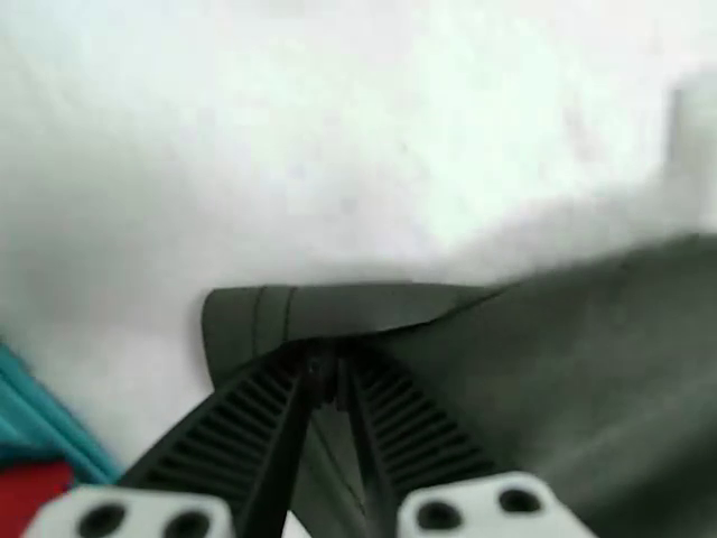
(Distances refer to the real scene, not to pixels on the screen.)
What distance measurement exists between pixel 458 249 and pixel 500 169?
1.9cm

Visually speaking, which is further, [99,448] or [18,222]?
[99,448]

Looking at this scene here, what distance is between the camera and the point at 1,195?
105 millimetres

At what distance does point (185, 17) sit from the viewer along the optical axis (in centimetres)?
9.1

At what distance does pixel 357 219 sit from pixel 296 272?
1.9 cm

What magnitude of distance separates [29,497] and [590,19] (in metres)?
0.159

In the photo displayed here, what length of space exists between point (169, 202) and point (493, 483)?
0.082 metres

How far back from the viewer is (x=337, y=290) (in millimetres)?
116

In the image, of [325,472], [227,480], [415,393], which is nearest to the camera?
[227,480]

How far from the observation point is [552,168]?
0.106 metres

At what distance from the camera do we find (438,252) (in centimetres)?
11.4

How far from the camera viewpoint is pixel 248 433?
9.2 centimetres

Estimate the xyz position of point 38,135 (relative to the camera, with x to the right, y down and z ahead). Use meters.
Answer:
(-0.063, -0.026, 0.100)

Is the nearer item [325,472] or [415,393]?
[415,393]

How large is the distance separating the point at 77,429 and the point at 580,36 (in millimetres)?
146

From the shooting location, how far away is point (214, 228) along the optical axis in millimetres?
110

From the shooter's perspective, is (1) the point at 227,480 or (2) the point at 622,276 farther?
(2) the point at 622,276

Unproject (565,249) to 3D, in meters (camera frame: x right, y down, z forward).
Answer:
(0.047, -0.004, 0.115)

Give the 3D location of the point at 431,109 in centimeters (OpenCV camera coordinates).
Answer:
(1.4, -3.1, 10.0)

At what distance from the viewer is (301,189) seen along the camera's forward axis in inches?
4.19

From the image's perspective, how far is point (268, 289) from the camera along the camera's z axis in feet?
0.379

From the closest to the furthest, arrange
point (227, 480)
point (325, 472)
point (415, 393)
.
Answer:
point (227, 480), point (415, 393), point (325, 472)

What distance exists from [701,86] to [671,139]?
0.036 ft
